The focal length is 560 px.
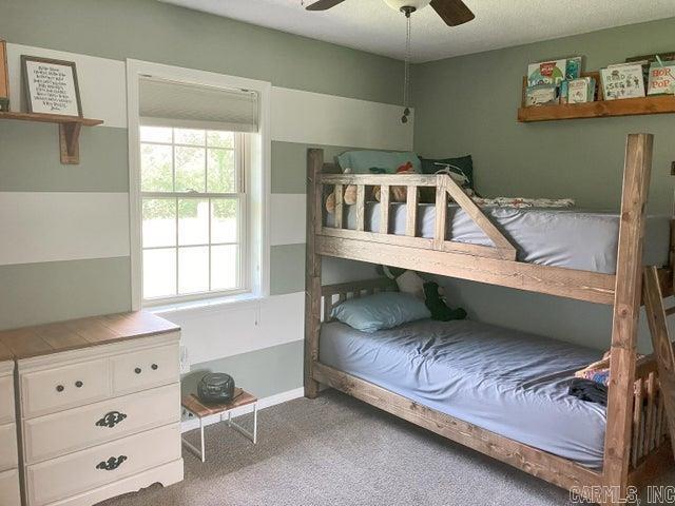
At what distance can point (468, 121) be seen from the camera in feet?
13.1

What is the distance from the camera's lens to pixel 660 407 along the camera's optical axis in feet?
8.43

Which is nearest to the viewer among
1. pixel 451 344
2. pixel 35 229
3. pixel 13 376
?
pixel 13 376

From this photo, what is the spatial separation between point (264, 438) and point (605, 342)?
2085 millimetres

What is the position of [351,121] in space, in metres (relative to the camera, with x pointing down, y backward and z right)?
(-0.92, -3.92, 0.10)

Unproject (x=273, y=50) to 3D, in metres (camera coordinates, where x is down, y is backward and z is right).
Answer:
(-1.24, -3.43, -0.39)

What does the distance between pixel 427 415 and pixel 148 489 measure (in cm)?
145

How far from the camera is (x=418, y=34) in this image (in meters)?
3.47

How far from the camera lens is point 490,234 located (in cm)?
263

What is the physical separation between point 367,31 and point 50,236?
2.14 meters

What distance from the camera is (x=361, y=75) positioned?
3.94 m

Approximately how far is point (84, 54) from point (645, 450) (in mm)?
3187

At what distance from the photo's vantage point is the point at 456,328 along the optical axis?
3.69 metres

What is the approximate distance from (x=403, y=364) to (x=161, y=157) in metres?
1.80

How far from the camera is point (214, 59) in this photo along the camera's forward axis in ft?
10.4

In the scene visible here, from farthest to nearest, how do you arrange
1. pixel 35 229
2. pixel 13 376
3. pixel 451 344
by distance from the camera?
pixel 451 344, pixel 35 229, pixel 13 376

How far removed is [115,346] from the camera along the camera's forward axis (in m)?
2.46

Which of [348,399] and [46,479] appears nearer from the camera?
[46,479]

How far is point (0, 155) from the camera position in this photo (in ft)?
8.27

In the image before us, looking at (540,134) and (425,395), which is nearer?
(425,395)

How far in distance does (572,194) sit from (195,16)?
2457 mm

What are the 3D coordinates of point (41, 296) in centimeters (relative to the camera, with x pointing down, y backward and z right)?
(21, -270, -142)
